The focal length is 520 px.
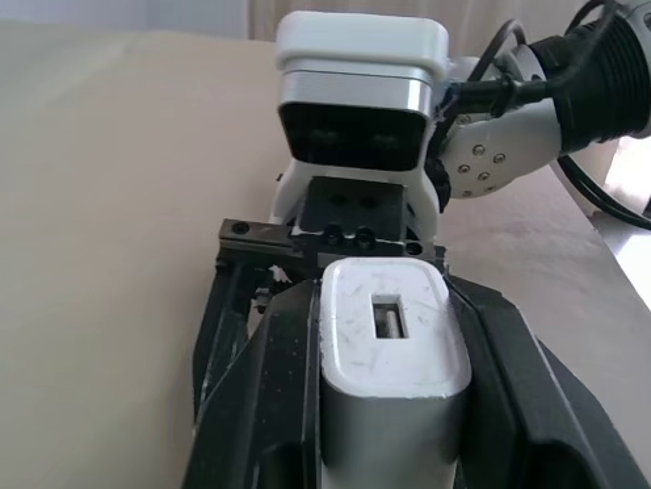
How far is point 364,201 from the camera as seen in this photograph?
0.167m

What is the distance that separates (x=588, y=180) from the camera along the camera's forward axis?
0.957ft

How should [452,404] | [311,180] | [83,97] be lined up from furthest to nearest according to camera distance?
1. [83,97]
2. [311,180]
3. [452,404]

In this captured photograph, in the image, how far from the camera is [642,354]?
22.0 centimetres

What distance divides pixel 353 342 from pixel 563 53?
0.701 ft

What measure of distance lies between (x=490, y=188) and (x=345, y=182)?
0.118 meters

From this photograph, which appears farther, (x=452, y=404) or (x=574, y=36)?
(x=574, y=36)

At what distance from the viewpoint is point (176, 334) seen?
0.212m

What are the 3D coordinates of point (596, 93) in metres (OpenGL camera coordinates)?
(0.121, 0.067, -0.231)

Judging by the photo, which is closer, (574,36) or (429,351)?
(429,351)

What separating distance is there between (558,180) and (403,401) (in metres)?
0.334

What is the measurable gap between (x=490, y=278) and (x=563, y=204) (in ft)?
0.347

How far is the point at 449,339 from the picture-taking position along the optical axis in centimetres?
7.8

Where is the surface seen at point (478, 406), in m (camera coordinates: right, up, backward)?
(0.021, -0.022, -0.069)

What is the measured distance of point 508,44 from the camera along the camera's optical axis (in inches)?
9.68

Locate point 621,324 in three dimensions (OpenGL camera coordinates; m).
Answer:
(0.136, -0.037, -0.236)

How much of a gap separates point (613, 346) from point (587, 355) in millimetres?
15

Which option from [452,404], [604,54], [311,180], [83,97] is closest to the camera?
[452,404]

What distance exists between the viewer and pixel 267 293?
0.179m

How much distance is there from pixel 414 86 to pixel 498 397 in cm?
9.1

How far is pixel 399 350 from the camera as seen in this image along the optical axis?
0.076 meters

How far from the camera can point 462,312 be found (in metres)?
0.081

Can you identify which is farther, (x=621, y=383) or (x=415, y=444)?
(x=621, y=383)
